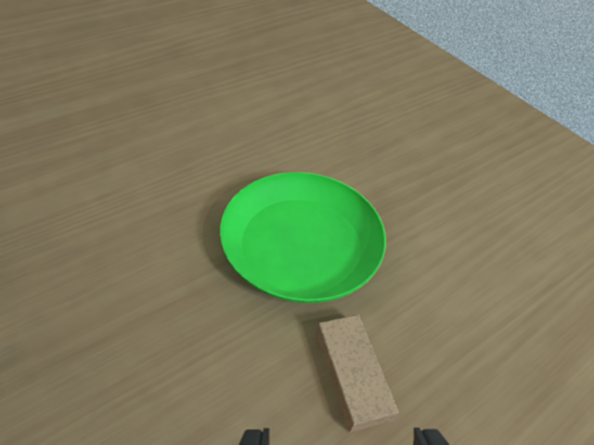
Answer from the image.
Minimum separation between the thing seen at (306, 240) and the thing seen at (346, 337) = 0.6 in
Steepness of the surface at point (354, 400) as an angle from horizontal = 0 degrees
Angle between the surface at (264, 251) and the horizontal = 0 degrees
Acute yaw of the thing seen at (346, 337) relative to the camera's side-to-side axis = 74 degrees
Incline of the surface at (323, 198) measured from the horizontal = 32 degrees
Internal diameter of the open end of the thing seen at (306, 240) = 5.4 in
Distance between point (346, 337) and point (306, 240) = 4.1 in
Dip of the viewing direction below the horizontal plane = 49 degrees
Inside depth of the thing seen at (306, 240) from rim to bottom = 0.7 in
